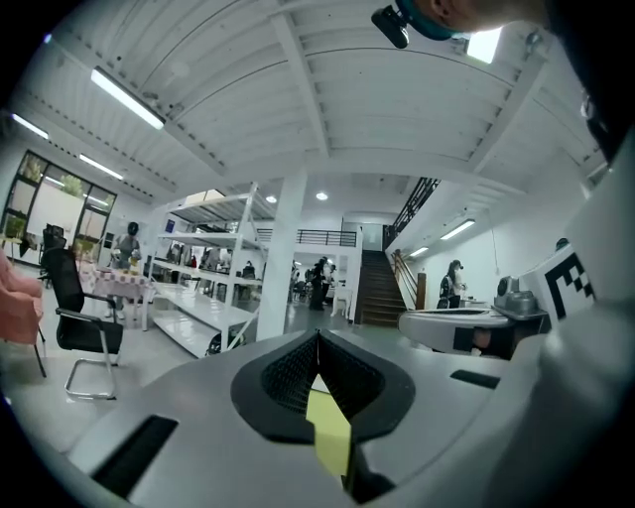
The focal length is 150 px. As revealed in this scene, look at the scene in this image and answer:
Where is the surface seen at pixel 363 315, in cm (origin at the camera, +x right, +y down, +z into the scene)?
(109.2, 139.5, 333.0)

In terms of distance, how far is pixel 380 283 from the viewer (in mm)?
4479

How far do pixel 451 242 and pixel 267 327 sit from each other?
15.520 feet

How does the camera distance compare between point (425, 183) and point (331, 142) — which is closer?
point (331, 142)

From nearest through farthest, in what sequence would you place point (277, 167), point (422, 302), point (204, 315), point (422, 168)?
point (204, 315)
point (422, 168)
point (277, 167)
point (422, 302)

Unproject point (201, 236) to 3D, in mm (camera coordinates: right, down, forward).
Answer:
(-1291, -219, 1431)

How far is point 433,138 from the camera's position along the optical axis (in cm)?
127.2

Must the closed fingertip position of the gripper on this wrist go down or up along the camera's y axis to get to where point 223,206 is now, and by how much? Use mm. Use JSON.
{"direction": "up", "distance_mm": 678}

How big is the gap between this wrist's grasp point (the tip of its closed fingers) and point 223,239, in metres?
1.757

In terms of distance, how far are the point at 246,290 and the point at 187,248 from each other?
309.8 cm

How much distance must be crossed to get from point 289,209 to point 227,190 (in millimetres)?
6173

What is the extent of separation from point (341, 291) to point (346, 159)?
121.90 inches

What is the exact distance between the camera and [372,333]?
98.00 inches

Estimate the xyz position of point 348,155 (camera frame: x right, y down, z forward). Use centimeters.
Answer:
(42.5, -137.3, 179.2)

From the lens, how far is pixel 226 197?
1451 mm

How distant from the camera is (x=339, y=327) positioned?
110.22 inches

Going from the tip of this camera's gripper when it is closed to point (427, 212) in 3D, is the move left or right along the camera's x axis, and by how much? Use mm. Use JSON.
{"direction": "right", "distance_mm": 2541}

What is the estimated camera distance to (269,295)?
62.08 inches

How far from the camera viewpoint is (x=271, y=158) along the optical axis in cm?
211.9

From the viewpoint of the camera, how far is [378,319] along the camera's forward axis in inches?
122.72

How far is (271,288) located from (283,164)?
5.947 ft

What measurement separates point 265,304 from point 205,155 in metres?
2.597

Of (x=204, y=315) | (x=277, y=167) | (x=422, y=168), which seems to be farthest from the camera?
(x=277, y=167)

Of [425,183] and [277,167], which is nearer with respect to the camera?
[277,167]

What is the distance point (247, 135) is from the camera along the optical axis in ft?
5.451

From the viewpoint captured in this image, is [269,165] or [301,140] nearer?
[301,140]

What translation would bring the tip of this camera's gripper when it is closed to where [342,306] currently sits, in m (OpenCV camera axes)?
(0.699, 1.341, 3.920)
